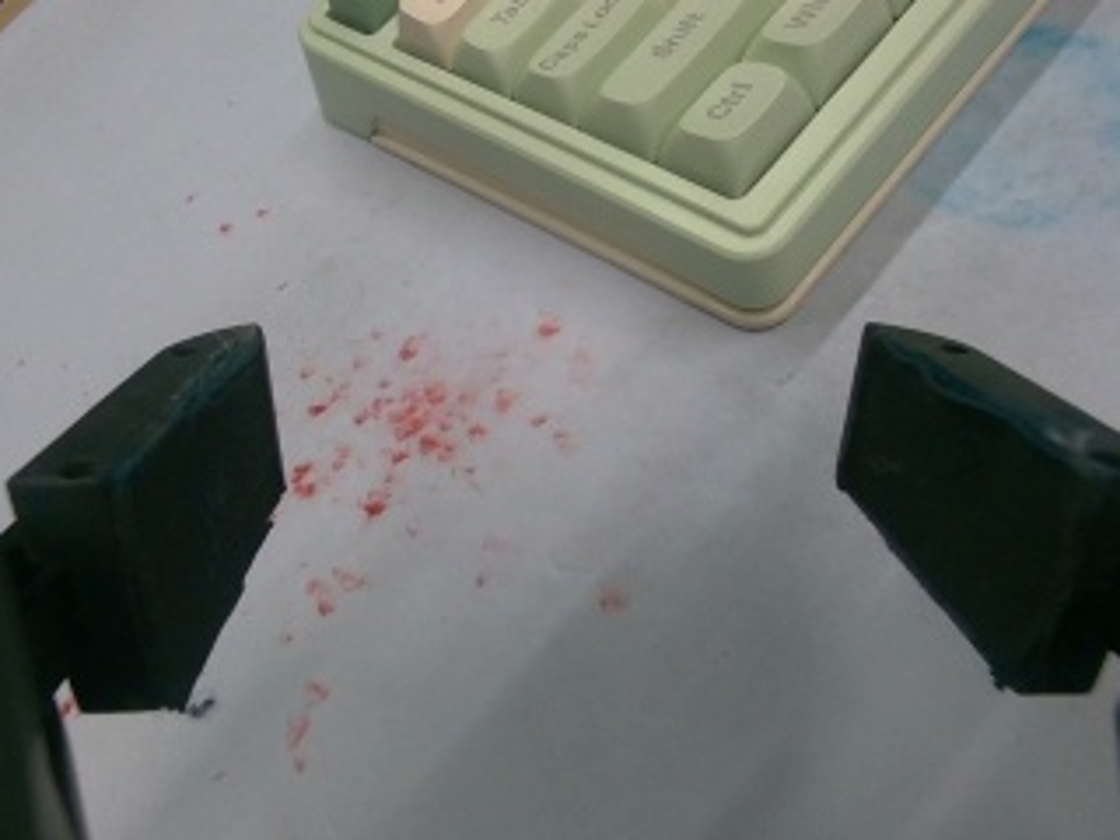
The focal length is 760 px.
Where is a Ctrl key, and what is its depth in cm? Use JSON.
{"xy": [750, 113], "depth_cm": 12.7}
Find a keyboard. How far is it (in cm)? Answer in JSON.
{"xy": [698, 131], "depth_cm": 12.8}
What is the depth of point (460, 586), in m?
0.14
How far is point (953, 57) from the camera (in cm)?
13.4
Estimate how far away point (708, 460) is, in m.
0.13
